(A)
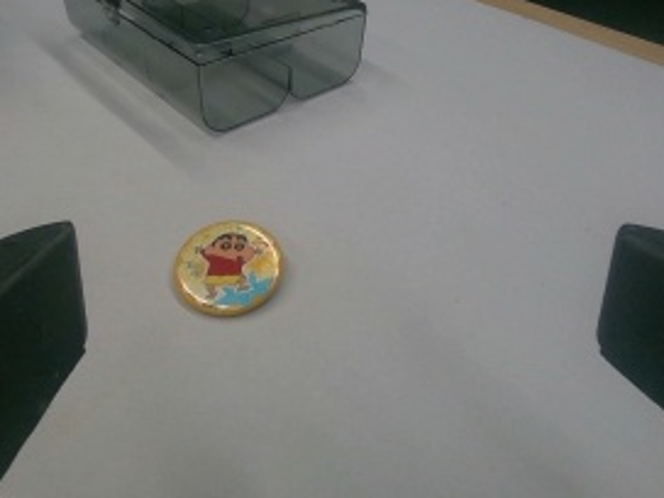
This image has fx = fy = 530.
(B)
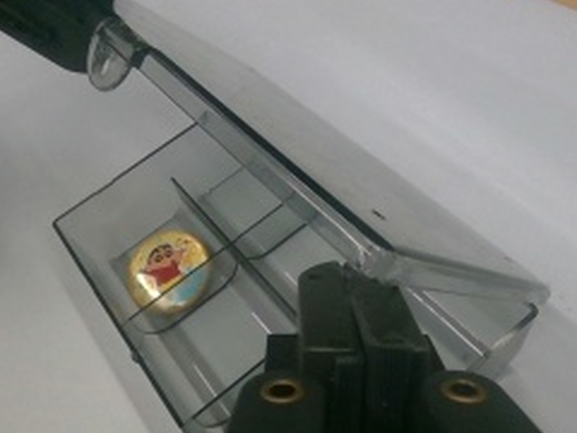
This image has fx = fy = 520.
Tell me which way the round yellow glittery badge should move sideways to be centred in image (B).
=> right
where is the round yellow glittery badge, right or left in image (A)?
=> left
